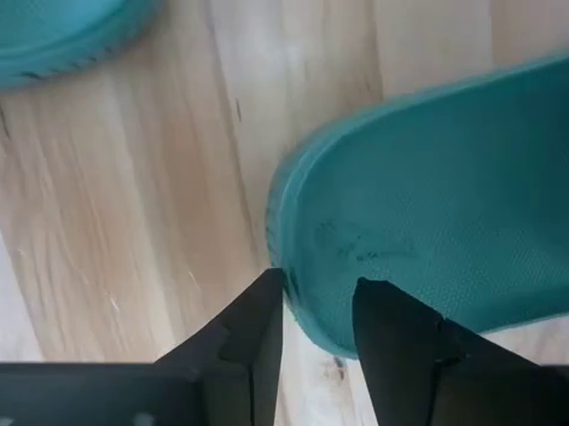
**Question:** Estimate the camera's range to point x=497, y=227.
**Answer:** Roughly 14.1 cm from the viewpoint.

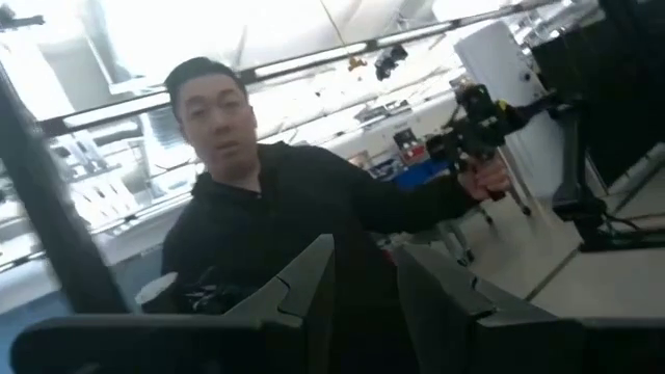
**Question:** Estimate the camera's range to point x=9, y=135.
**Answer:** Roughly 20.4 cm from the viewpoint.

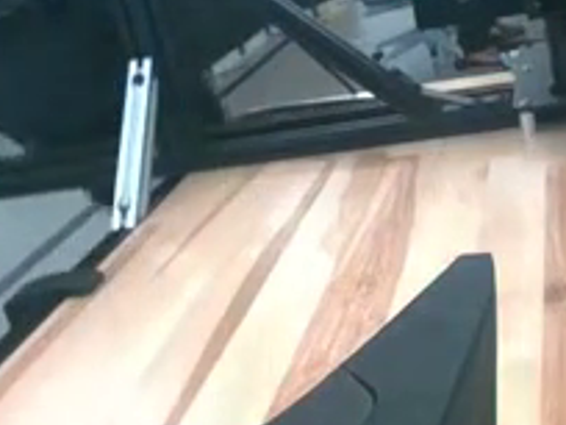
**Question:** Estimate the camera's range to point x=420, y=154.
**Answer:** Roughly 74.6 cm from the viewpoint.

